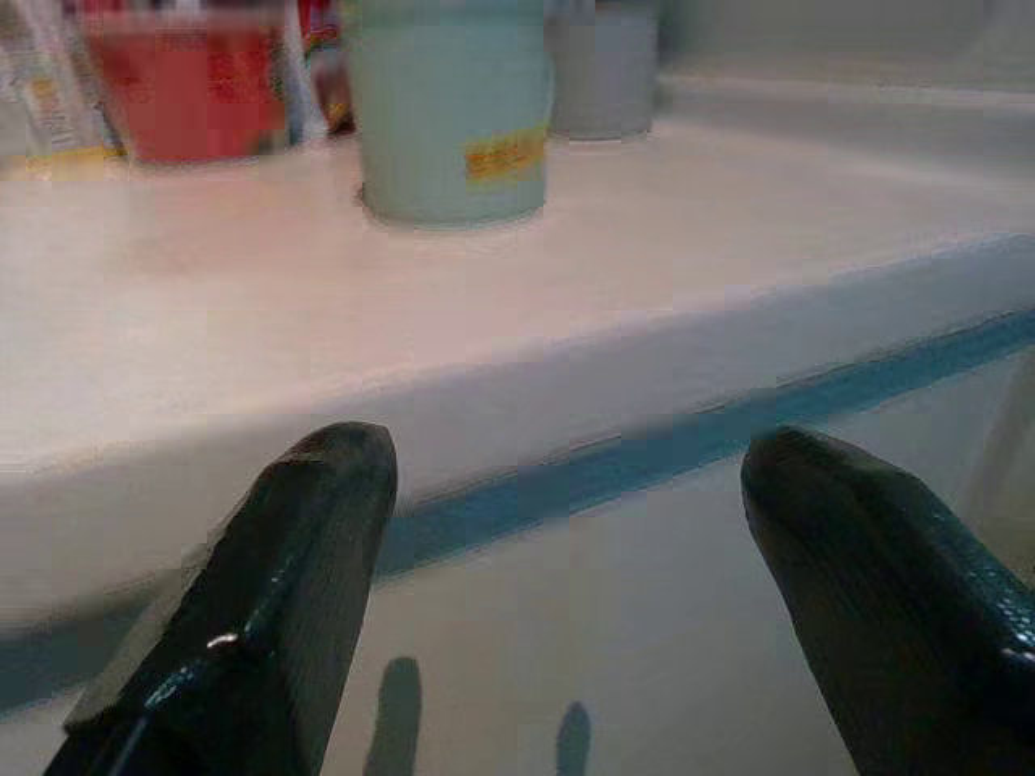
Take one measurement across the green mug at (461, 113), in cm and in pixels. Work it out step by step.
True size ≈ 7.9 cm
Edge pixels: (354, 113), (550, 113)
Size in the image = 550 - 354 = 196 px
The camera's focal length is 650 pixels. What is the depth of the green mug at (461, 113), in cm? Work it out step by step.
Depth = focal length * true size / size in the image = 650 * 7.9 / 196 = 26.2 cm
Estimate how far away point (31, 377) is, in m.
0.15
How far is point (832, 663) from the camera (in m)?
0.08
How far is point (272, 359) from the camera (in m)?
0.16
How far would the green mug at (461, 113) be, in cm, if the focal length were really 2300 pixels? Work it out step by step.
Depth = focal length * true size / size in the image = 2300 * 7.9 / 196 = 92.7 cm
